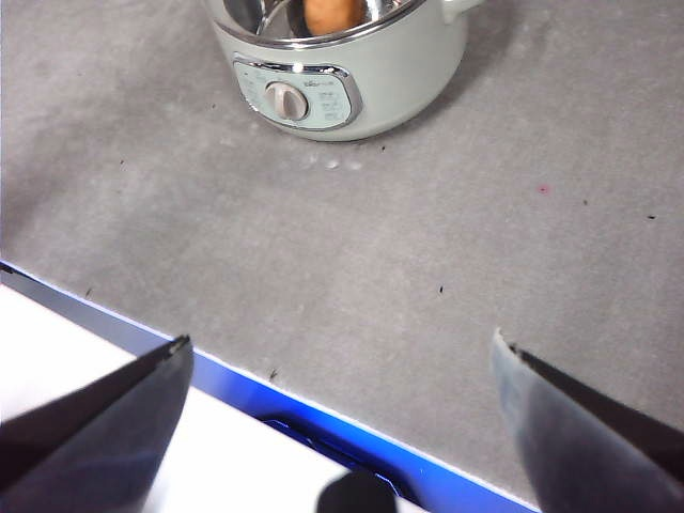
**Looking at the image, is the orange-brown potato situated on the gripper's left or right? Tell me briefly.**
Pretty sure it's left.

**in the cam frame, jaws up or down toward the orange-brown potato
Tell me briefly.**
Up from the camera's view.

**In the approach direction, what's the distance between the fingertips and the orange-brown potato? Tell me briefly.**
0.394 m ahead.

